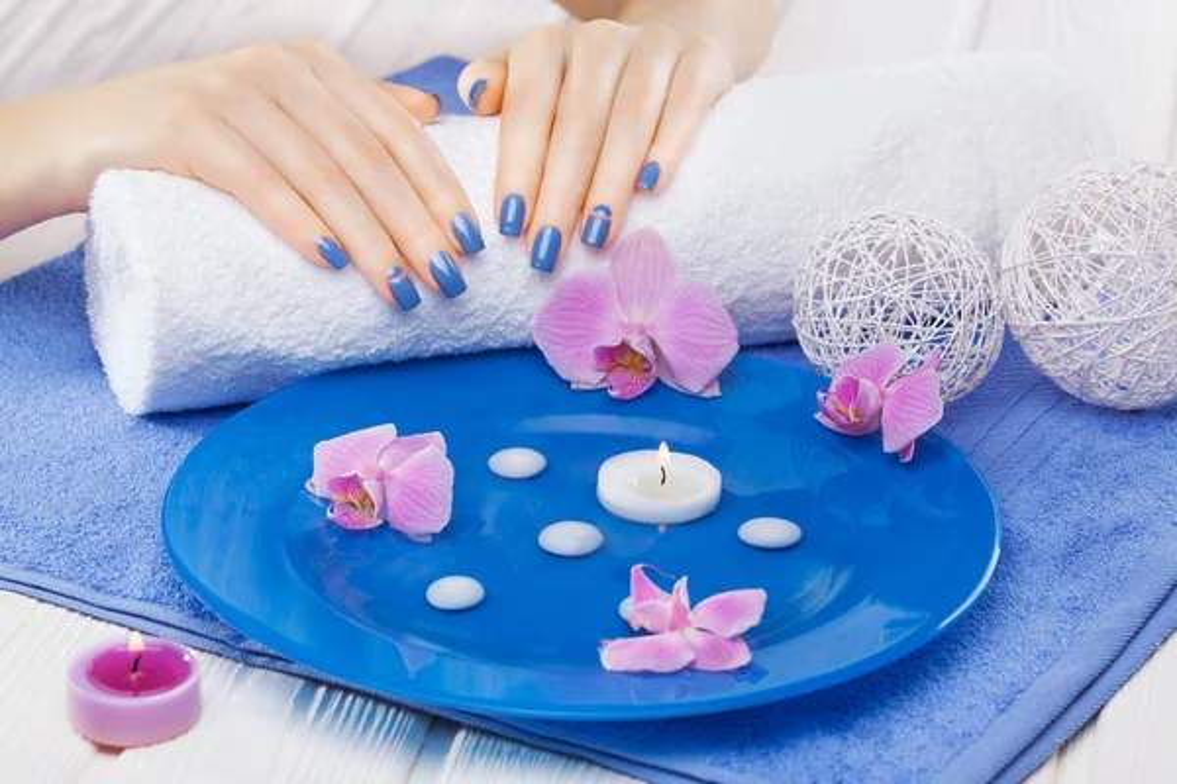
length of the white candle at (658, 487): 1.8 inches
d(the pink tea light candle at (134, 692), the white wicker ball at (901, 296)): 12.9 inches
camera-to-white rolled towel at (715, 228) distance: 40.4 inches
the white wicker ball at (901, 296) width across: 3.2 inches
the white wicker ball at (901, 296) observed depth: 37.6 inches
